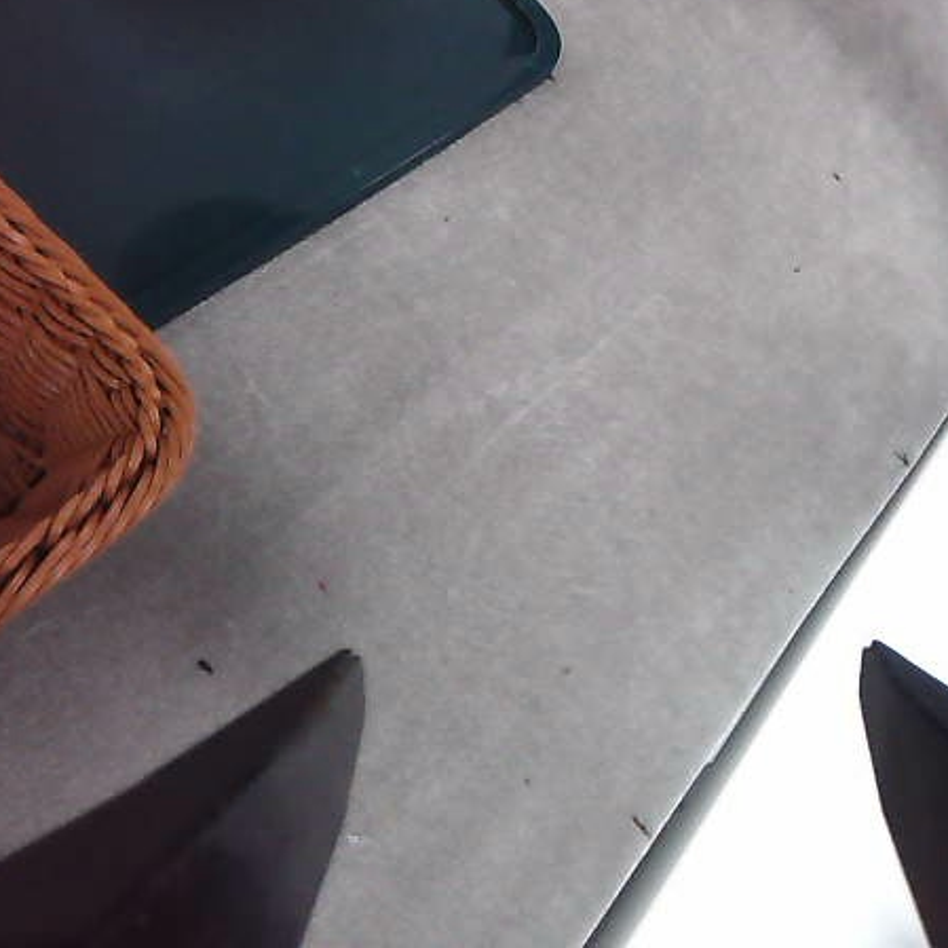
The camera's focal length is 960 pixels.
Along the tool's pointing axis, how far past the tip is the wicker basket at (58, 404), in inches? Roughly is fine.
6
Is the wicker basket at (58, 404) further left than the gripper is?
yes
